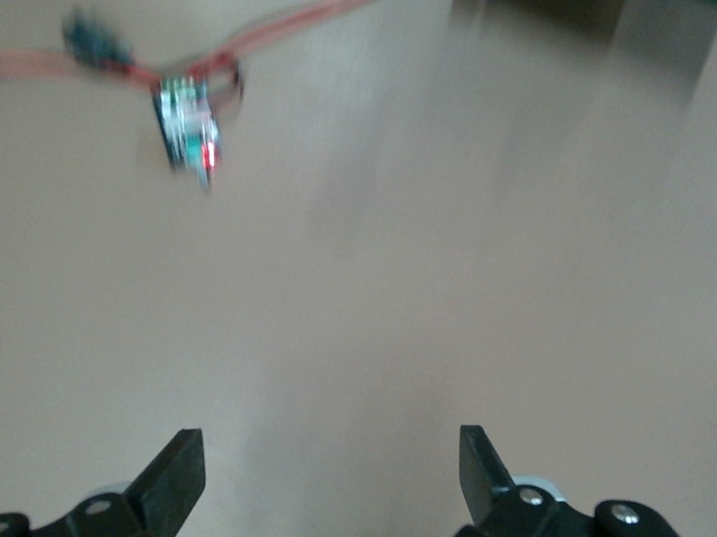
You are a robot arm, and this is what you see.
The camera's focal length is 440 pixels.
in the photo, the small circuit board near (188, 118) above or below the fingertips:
above
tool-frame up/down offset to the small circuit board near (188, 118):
up 6.1 inches
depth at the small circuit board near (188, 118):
11.2 inches
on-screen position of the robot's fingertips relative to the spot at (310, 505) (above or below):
above
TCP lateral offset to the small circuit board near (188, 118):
left 4.1 inches
